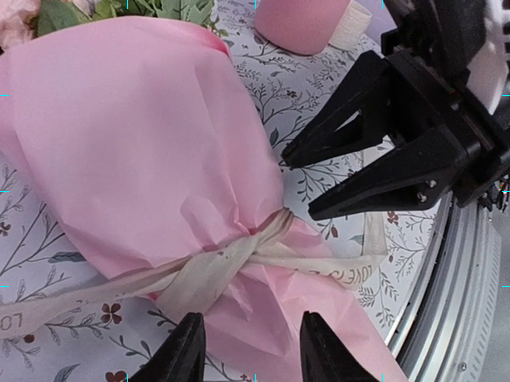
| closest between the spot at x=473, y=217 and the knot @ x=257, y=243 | the knot @ x=257, y=243 |
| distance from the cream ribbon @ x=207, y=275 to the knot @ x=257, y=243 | 2.8 centimeters |
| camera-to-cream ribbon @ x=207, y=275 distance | 12.2 centimeters |
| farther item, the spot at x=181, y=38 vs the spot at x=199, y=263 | the spot at x=181, y=38 |
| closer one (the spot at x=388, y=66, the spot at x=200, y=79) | the spot at x=388, y=66 |
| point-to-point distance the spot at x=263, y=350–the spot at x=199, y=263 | 5.5 centimeters |
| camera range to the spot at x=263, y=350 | 11.8 centimeters |
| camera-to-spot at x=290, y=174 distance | 24.6 centimeters |
